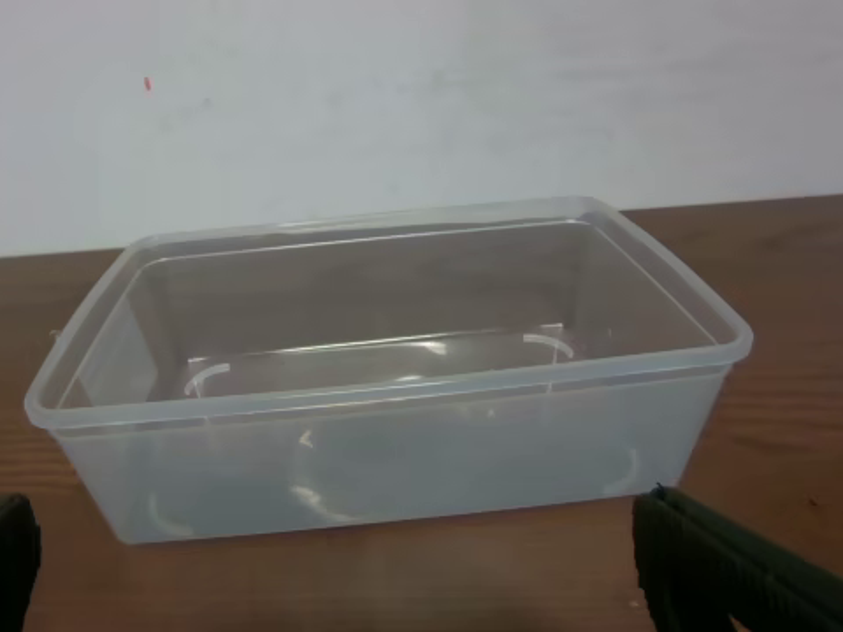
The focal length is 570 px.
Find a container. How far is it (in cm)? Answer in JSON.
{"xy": [450, 360], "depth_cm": 40.7}
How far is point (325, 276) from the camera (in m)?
0.403
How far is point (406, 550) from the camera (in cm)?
27.9
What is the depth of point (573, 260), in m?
0.389
